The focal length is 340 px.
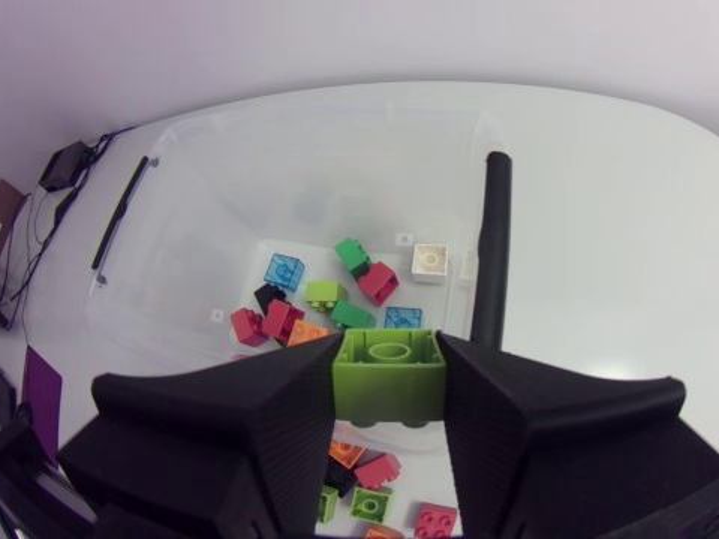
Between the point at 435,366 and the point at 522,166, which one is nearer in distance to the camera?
the point at 435,366

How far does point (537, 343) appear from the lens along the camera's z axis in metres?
0.28

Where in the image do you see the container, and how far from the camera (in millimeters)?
(250, 196), 321 millimeters

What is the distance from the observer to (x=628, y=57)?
29.7 cm

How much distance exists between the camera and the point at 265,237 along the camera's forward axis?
392mm

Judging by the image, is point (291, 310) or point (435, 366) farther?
point (291, 310)

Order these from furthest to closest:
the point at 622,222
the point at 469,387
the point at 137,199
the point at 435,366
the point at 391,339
the point at 622,222 > the point at 137,199 > the point at 391,339 > the point at 435,366 > the point at 469,387

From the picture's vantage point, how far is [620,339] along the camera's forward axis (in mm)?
256

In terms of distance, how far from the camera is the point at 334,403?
0.300 ft

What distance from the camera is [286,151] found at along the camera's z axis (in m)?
0.25

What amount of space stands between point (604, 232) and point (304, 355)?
35.9 cm

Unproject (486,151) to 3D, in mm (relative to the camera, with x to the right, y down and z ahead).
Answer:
(69, -65, 171)

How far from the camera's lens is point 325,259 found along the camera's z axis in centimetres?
36.8

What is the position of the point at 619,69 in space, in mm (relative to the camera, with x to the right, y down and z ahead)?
(372, -291, 323)

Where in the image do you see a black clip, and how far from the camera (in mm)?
(496, 241), 141 mm

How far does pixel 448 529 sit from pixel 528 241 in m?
0.29

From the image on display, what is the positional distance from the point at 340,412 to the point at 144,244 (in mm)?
248

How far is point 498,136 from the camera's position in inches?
6.46

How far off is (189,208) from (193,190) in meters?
0.02

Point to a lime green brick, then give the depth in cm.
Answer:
[388,369], 9.0 cm
